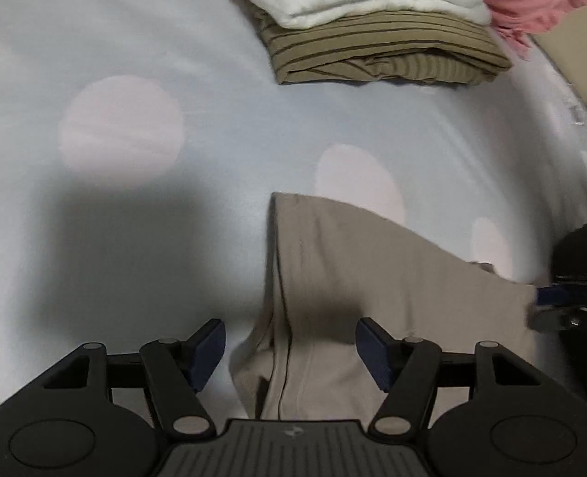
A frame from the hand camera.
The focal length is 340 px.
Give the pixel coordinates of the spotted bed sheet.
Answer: [108, 75]
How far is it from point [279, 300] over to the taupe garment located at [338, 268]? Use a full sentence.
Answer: distance from point [279, 300] to the taupe garment located at [338, 268] is roughly 1.4 inches
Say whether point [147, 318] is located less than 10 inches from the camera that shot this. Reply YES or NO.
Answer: YES
